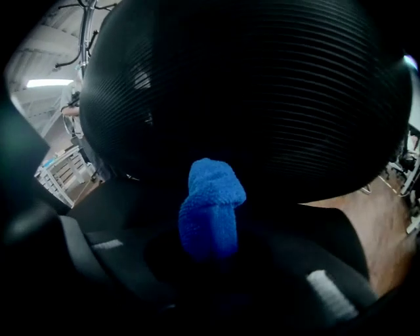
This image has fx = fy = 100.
The spot at (191,221) sits 6 centimeters from the camera.
From where the picture was taken, the spot at (197,214) is about 6 centimeters away.
In this image, the depth of the spot at (182,223) is roughly 7 centimeters.
